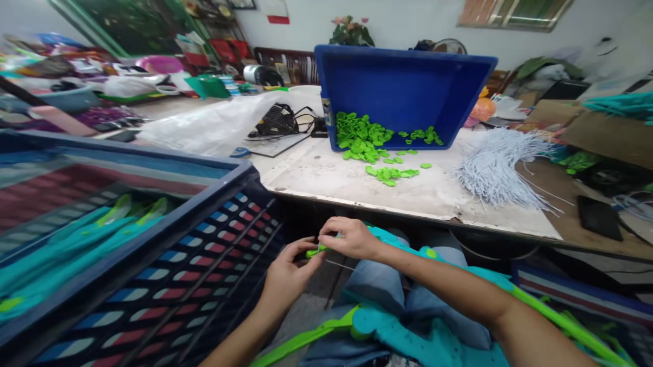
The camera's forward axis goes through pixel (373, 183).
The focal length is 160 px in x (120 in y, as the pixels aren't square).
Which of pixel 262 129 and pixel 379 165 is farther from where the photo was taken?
pixel 262 129

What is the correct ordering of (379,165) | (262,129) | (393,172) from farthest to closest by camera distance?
(262,129), (379,165), (393,172)

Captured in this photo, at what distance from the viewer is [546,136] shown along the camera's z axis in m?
0.639

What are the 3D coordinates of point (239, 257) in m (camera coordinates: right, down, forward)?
(-0.316, 0.230, 0.381)

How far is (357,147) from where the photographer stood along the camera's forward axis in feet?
1.899

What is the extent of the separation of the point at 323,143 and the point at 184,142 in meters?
0.427

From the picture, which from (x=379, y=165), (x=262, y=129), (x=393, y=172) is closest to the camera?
(x=393, y=172)

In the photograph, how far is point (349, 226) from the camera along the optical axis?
263 mm

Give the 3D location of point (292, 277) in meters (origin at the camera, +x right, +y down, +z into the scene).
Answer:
(-0.117, 0.177, 0.233)

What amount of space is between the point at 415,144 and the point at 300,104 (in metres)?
0.485

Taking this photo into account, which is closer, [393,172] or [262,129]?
[393,172]

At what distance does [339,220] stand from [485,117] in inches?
34.82

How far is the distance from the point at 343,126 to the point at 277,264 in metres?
0.597

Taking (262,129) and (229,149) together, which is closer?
(229,149)

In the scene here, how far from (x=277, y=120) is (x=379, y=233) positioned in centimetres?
64.4

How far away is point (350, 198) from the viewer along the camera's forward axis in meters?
0.438

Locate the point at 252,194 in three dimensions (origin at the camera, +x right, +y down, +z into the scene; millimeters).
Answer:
(-279, 33, 374)

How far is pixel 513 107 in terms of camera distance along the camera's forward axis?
147.5 centimetres

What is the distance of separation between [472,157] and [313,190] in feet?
1.915

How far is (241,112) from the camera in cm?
51.0

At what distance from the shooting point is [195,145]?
47.9cm

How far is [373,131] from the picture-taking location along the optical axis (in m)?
0.639

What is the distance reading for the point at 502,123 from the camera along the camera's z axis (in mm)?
868
